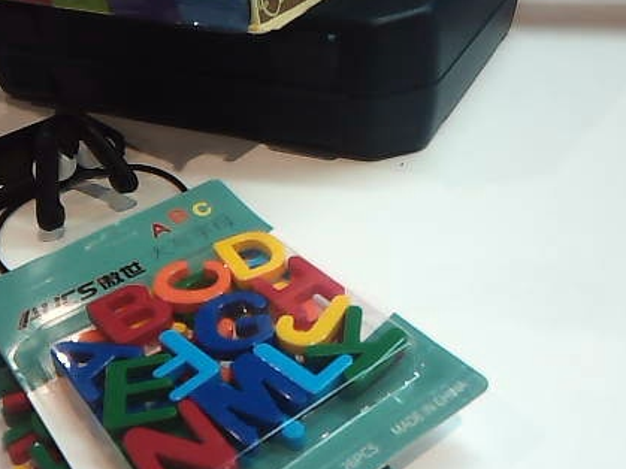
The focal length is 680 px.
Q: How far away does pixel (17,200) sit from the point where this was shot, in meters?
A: 0.407
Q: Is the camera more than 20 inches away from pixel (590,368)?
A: no
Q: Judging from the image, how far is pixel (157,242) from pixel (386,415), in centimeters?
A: 14.0
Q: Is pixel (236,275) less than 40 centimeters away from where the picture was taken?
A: yes
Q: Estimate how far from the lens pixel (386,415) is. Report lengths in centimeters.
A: 22.8
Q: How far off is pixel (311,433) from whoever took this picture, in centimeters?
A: 22.1
